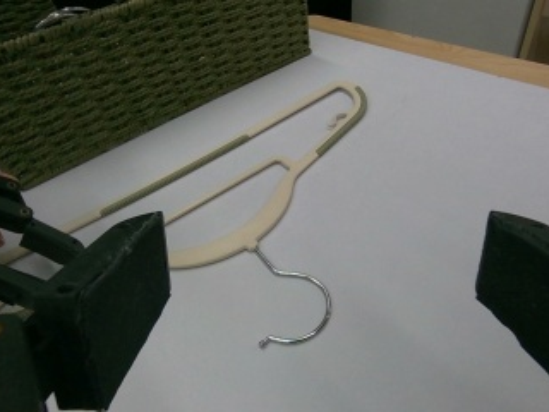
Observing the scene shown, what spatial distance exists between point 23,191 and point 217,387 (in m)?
0.286

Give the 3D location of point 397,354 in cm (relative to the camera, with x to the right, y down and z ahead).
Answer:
(6.4, 7.8, 19.2)

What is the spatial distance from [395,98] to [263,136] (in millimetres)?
142

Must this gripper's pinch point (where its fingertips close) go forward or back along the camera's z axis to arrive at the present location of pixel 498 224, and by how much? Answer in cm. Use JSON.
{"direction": "back", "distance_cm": 2.4}

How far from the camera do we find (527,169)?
0.274 metres

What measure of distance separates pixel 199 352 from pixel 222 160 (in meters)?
0.184

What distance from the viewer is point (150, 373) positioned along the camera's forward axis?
20.9 centimetres

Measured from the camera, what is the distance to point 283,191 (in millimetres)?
298

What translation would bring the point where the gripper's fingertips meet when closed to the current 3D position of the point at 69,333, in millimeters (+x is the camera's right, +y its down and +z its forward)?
(-47, 15, -50)

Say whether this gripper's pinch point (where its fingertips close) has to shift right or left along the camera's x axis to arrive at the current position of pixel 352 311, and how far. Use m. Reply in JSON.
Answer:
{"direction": "right", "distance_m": 0.032}

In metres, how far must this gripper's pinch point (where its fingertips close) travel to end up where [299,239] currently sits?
0.151

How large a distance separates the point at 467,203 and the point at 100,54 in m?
0.336

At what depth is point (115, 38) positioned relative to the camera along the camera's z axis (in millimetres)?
345

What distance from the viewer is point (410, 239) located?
245mm

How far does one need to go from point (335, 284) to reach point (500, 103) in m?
0.252

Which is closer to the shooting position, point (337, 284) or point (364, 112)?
point (337, 284)

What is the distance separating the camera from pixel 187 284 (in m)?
0.249

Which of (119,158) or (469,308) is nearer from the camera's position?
(469,308)

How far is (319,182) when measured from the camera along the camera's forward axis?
0.302 metres

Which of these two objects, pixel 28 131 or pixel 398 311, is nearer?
pixel 398 311

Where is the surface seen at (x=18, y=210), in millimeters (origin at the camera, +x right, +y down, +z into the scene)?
(-167, 3, 248)

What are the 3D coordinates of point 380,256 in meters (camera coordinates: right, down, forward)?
(0.068, 0.033, 0.239)

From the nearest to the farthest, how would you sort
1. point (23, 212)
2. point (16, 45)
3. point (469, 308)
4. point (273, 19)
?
point (469, 308), point (23, 212), point (16, 45), point (273, 19)

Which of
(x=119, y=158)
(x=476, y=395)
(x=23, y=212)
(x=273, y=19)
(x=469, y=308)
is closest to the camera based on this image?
(x=476, y=395)

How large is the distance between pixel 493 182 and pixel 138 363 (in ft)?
0.880

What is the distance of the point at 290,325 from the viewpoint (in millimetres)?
215

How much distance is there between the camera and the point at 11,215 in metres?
0.245
